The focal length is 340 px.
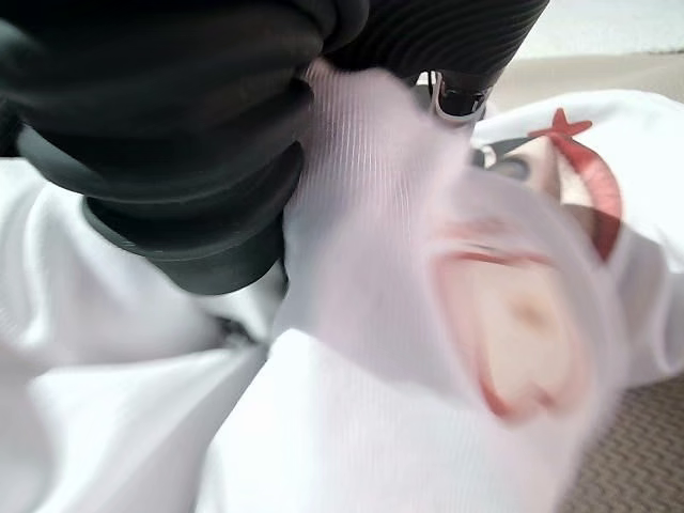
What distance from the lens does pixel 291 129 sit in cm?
6.3

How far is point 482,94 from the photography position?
100 mm

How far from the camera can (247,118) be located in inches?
2.21

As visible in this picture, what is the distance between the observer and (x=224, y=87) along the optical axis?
0.05m

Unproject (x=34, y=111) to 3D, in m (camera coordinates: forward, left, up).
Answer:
(0.047, 0.041, 0.023)

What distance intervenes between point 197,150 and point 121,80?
1.3cm

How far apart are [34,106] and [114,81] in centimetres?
1.3

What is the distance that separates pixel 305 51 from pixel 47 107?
0.04 meters

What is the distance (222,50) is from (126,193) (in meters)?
0.03

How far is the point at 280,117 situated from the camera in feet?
0.20

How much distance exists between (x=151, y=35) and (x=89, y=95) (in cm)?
1.1

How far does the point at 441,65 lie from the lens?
85mm

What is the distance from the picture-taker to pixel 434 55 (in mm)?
83

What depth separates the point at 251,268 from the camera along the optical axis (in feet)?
0.24

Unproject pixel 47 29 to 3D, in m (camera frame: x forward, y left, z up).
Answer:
(0.038, 0.032, 0.028)

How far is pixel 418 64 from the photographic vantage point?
84 mm

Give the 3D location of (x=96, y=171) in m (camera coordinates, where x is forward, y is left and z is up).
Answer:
(0.053, 0.036, 0.016)

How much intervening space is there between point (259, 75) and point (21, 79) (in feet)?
0.10
